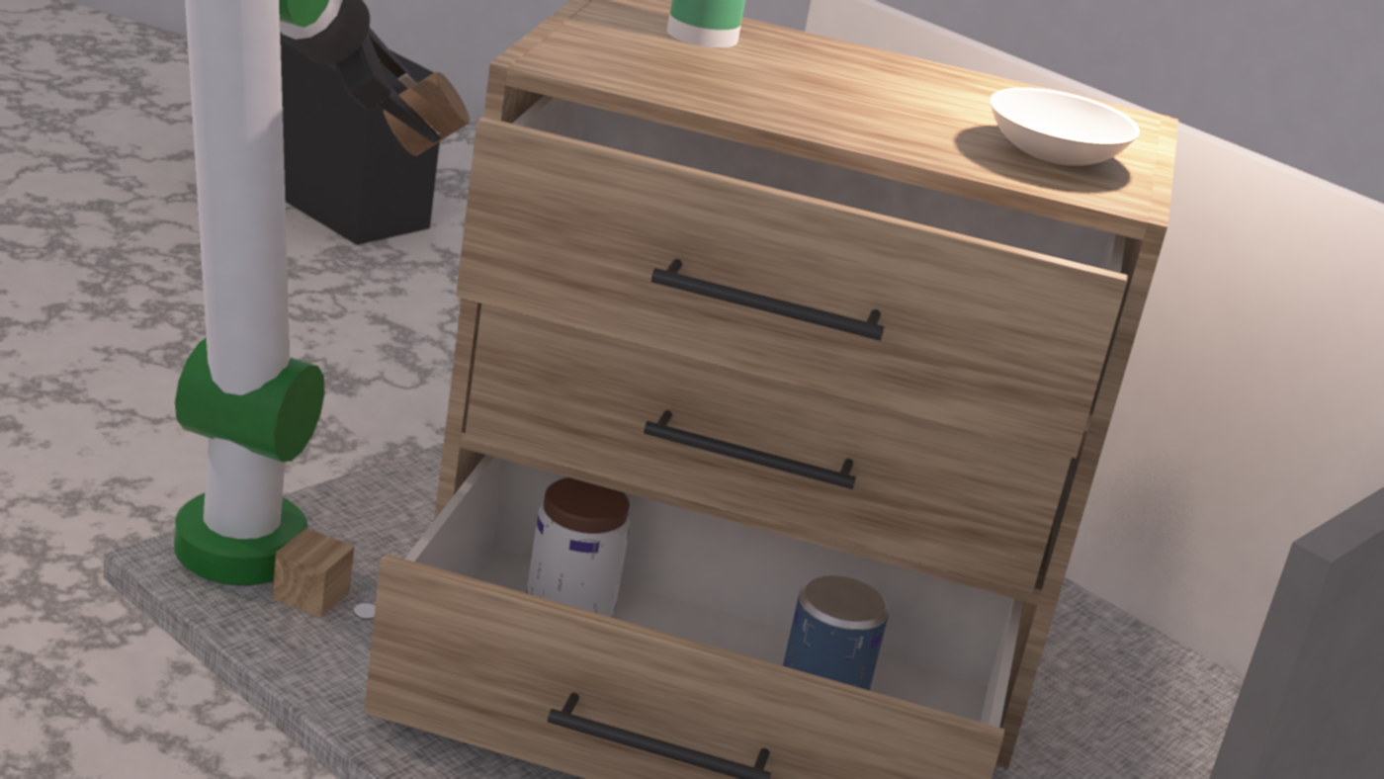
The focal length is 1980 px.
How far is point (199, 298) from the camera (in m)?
3.96
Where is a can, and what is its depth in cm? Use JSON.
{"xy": [837, 631], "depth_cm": 156.3}
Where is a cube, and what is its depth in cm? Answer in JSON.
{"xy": [312, 572], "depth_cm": 165.4}
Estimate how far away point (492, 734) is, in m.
1.52
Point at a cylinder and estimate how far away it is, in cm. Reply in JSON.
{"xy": [432, 110], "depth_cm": 181.9}
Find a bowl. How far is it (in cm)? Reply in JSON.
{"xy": [1062, 123], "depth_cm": 156.0}
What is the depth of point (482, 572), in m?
1.74
